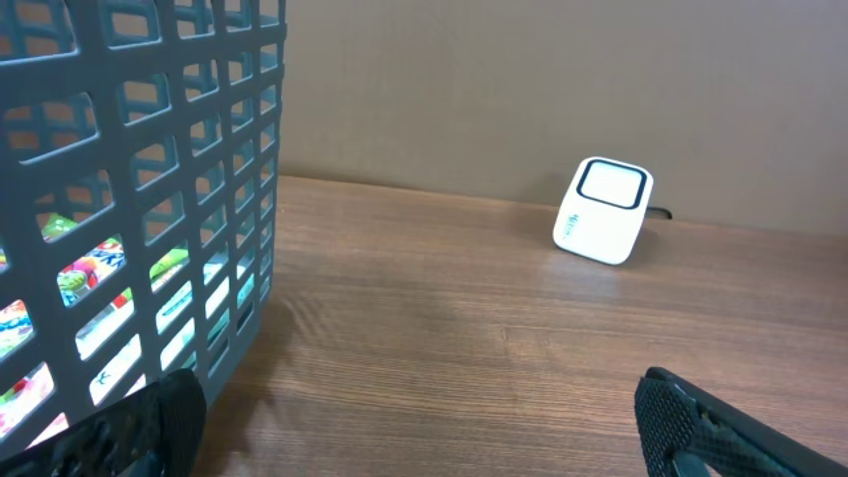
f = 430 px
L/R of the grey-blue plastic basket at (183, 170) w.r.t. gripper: left
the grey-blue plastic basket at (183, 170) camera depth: 0.174 meters
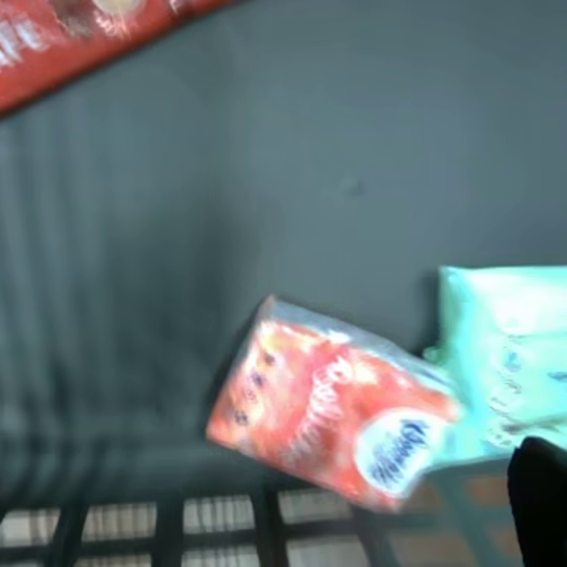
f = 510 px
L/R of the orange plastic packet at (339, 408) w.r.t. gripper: right
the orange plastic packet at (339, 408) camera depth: 0.169 meters
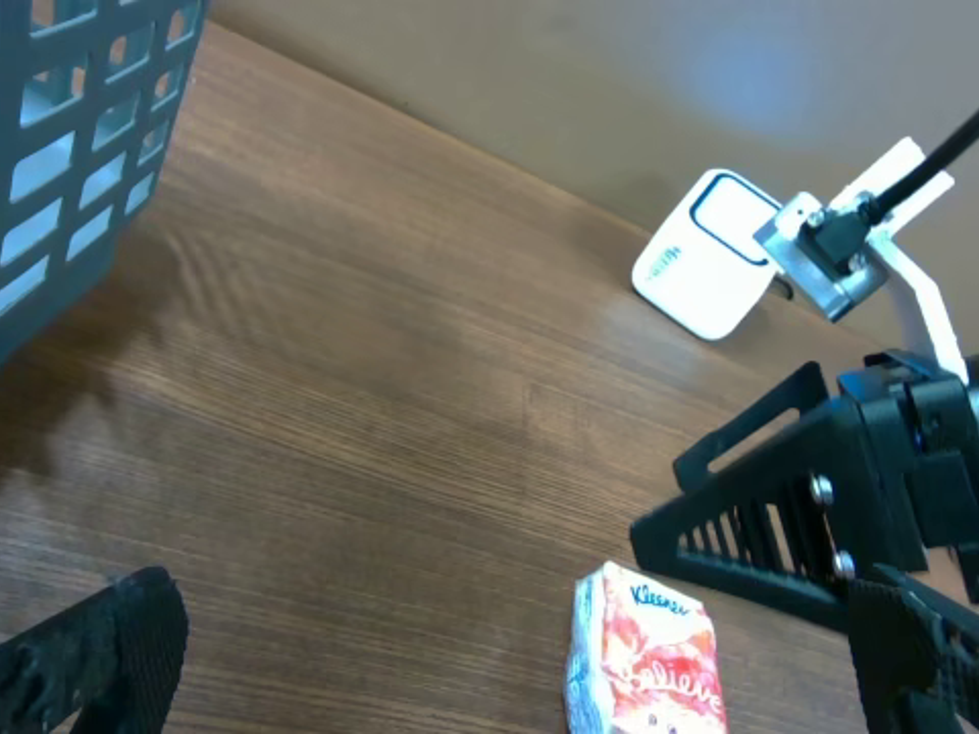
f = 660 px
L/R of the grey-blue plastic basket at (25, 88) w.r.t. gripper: left
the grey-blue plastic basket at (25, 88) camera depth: 0.150 meters
